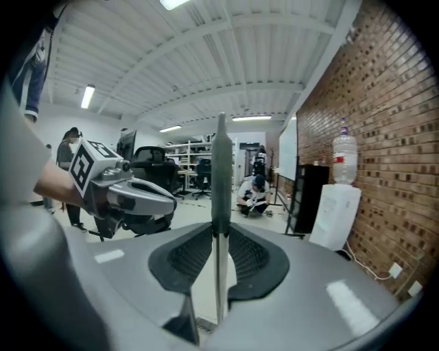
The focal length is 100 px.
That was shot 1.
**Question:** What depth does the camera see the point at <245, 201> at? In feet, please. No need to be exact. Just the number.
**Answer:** 6

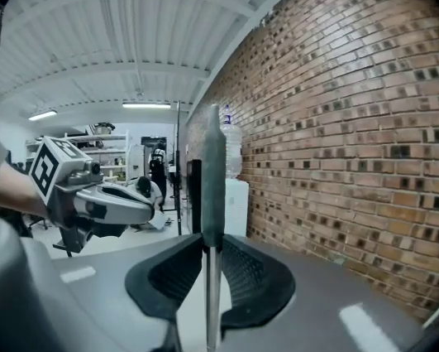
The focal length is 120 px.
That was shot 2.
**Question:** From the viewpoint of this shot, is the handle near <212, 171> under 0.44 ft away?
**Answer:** Yes

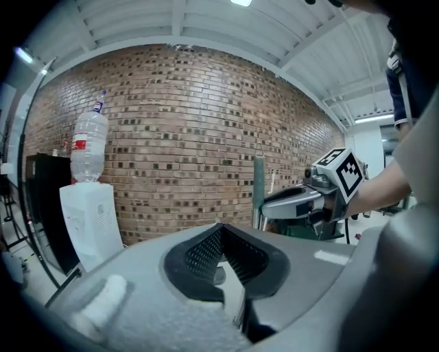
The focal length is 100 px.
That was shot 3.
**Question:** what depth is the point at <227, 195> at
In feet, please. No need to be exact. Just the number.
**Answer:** 3

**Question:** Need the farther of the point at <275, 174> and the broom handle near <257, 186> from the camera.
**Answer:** point at <275, 174>

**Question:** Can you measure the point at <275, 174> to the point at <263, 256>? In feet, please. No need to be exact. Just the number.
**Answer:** 4

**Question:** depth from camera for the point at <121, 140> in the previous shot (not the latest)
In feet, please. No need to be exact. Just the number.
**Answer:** 10

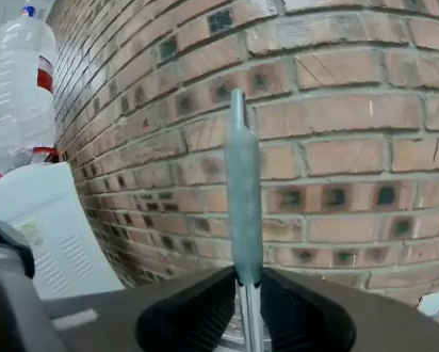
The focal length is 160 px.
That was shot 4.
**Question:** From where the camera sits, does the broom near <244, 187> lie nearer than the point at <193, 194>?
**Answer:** Yes

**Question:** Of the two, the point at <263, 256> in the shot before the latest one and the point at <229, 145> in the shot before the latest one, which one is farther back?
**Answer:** point at <229, 145> in the shot before the latest one

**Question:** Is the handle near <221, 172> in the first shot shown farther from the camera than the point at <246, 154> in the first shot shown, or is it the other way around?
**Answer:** point at <246, 154> in the first shot shown

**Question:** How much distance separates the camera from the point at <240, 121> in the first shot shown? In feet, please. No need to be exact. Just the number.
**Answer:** 13

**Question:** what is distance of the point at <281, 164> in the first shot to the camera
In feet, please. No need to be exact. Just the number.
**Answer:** 6

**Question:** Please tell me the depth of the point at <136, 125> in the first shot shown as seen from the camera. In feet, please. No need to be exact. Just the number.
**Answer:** 11

